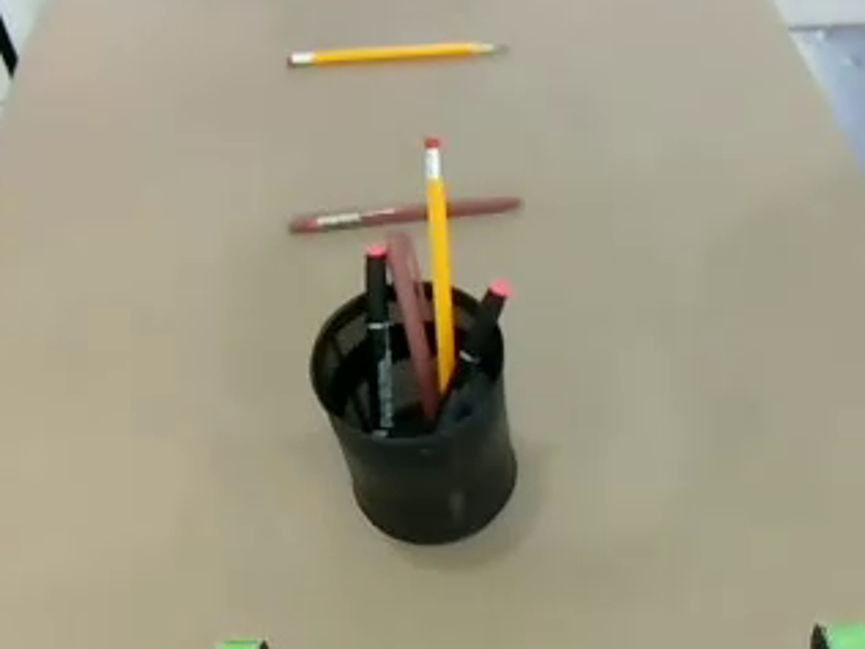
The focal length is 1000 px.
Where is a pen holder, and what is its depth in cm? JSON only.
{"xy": [431, 480], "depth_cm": 41.9}
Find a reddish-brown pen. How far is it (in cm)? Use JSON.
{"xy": [346, 220], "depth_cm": 59.1}
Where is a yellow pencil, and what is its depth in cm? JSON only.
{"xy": [444, 275], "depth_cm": 41.8}
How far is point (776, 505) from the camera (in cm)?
47.7
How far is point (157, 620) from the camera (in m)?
0.452
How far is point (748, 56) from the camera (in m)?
0.674
